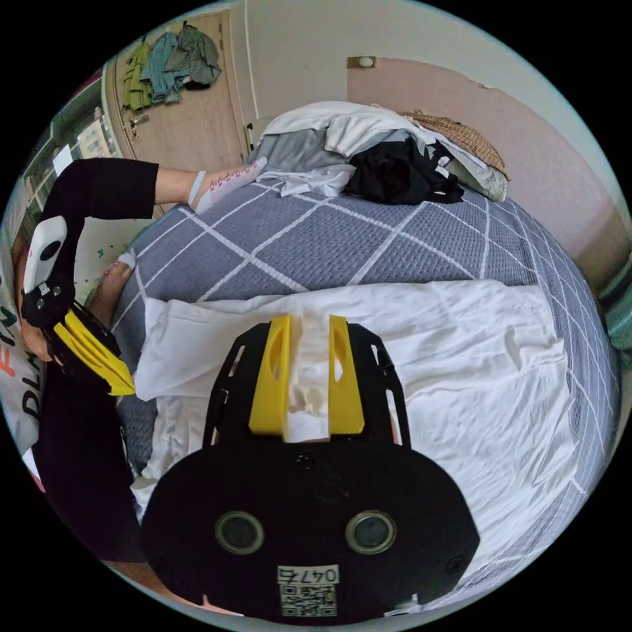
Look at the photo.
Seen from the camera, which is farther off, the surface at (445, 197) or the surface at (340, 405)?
surface at (445, 197)

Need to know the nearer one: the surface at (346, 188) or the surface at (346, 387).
surface at (346, 387)

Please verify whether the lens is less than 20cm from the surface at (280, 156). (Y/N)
N

